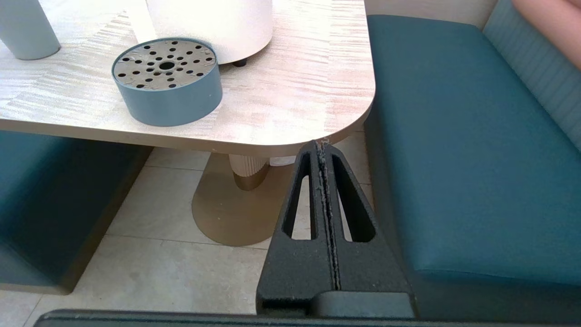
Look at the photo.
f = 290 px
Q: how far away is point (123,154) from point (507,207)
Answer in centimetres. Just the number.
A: 116.8
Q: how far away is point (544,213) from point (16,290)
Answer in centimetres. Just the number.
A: 146.0
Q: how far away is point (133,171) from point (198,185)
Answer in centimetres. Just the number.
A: 25.2
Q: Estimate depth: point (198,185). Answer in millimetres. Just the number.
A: 1207
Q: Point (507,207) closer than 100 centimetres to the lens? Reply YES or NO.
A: YES
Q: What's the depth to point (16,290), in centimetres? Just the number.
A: 91.2
